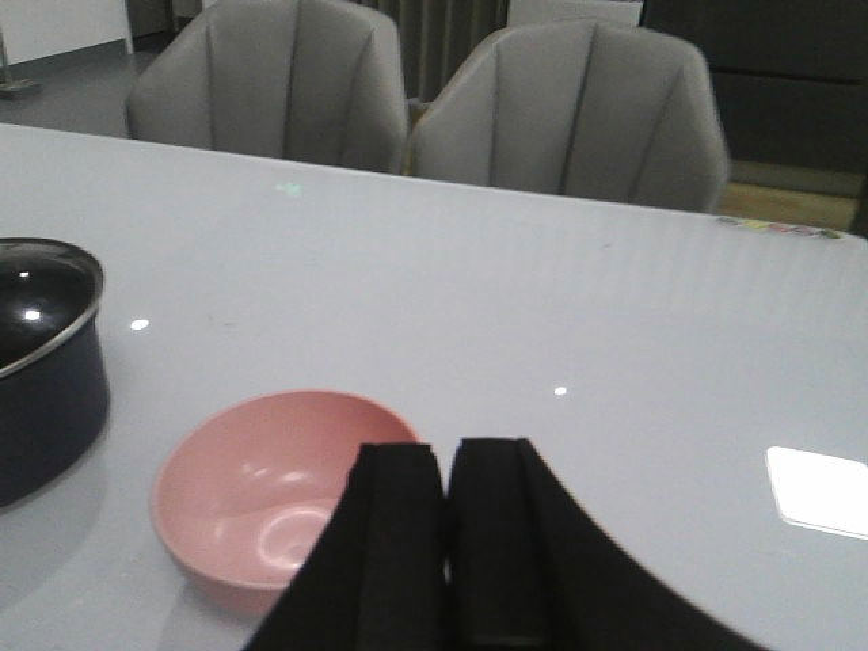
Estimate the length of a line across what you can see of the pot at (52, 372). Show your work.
Physical size: about 15.6 cm
Edges: (54, 240), (54, 478)
Size in pixels = 478 - 240 = 238 px
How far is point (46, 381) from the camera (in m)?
0.361
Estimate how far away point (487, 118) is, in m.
1.044
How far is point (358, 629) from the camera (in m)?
0.073
